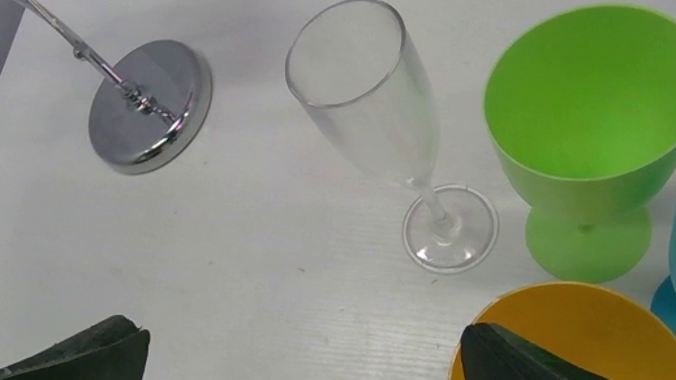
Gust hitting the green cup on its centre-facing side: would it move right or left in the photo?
right

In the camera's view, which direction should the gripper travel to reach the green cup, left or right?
right

